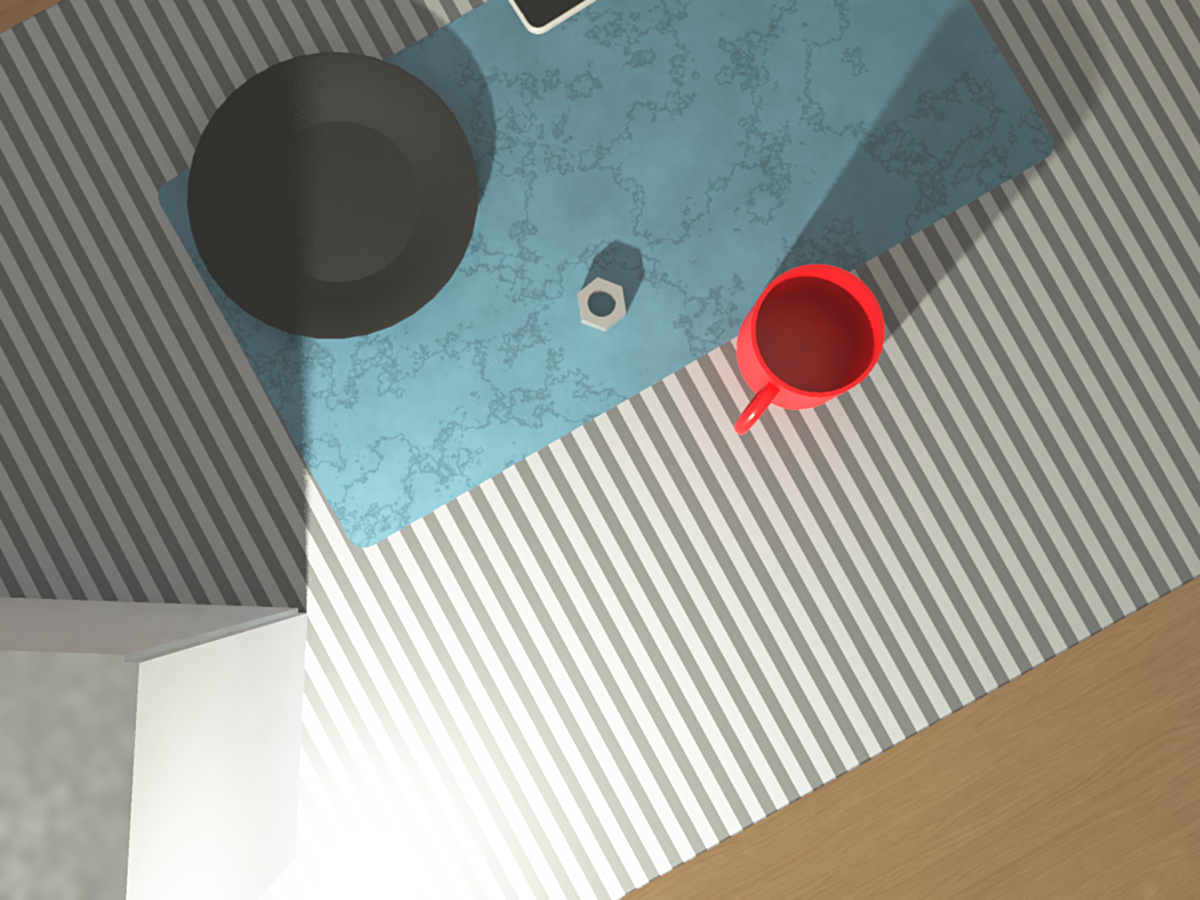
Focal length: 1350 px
### Would you mind estimating how wide the plate is? Reply in plain English.
Somewhere near 20.5 cm.

### To grasp the nut, what opening width is needed? Reply in plain English.
Probably around 3.2 cm.

